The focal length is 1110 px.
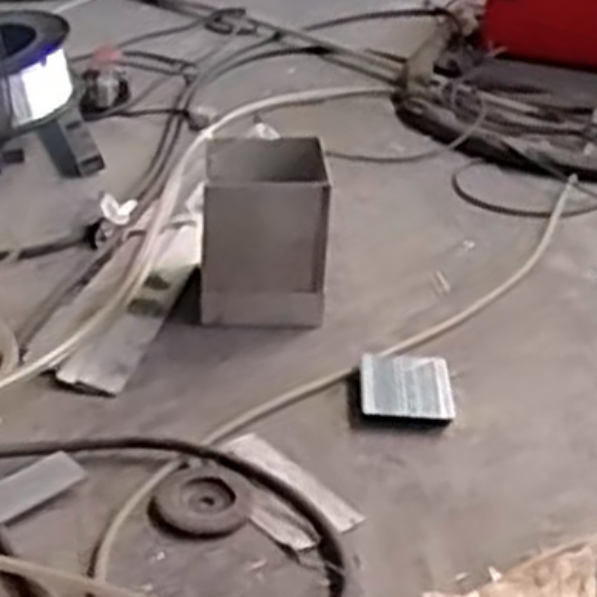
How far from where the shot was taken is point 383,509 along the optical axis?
110.5 cm

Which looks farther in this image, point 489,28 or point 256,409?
point 489,28

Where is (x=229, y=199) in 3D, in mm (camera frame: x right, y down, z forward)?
(-84, -120, 1336)

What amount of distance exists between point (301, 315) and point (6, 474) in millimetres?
438

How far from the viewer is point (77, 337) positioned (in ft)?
4.303

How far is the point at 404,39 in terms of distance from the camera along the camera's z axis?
8.407 ft

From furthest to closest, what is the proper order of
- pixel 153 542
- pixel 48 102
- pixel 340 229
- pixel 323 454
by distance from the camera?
pixel 48 102
pixel 340 229
pixel 323 454
pixel 153 542

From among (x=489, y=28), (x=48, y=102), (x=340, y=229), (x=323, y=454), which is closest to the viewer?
(x=323, y=454)

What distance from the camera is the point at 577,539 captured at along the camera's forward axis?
104.9 cm

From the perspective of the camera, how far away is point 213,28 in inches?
97.56

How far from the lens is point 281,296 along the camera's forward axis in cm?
138.3

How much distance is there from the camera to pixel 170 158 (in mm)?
1812

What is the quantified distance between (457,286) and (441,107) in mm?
687

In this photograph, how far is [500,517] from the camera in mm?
1104

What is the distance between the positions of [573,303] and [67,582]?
0.811 m

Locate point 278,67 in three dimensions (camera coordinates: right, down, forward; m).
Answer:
(-0.041, -0.468, 2.218)

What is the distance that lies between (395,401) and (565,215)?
1.984 feet

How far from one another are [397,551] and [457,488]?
128mm

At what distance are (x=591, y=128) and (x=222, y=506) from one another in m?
1.219

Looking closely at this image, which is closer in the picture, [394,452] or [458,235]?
[394,452]

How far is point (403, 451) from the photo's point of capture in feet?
3.889

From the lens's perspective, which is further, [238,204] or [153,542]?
[238,204]

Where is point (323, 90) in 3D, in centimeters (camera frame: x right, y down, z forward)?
(4.8, -40.4, 213.1)
